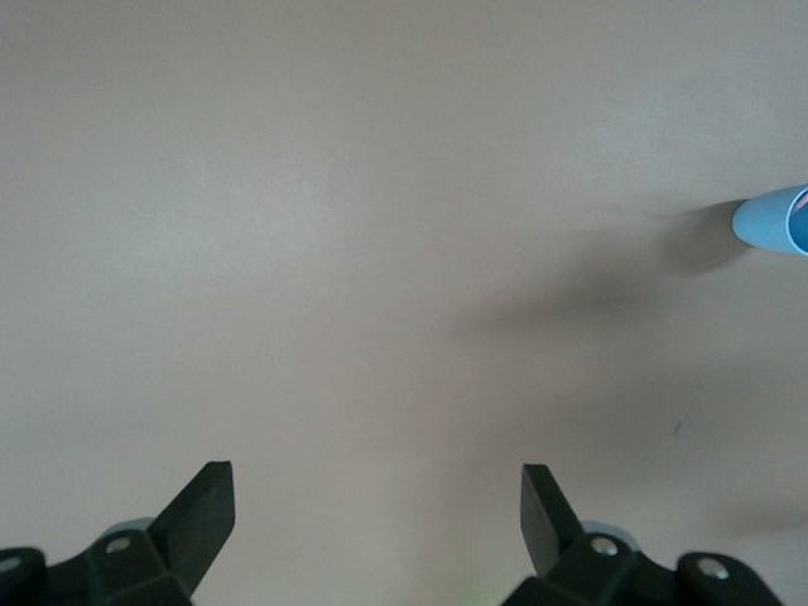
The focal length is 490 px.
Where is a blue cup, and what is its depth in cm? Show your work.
Pixel: (770, 221)
Endpoints: (770, 192), (770, 249)
Span in the image = 249 - 192 = 57 px
Physical span: about 6.2 cm
Distance = focal length * physical span / span in the image = 490 * 6.2 / 57 = 53.3 cm
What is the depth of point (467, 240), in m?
0.596
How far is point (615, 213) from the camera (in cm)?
59.1
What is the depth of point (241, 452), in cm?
64.1
